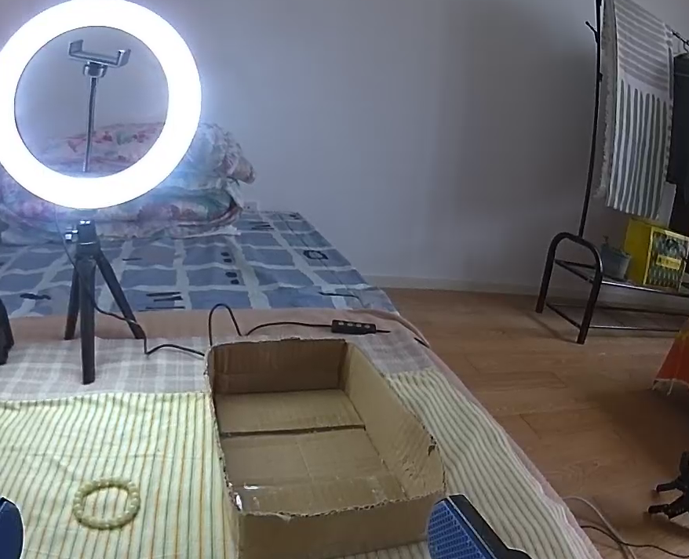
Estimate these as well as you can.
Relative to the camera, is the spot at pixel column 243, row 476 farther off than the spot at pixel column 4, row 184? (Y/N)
N
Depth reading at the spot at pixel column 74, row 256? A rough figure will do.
545 millimetres
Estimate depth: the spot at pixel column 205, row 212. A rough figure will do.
1317 millimetres
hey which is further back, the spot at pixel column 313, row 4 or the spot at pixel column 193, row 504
the spot at pixel column 313, row 4
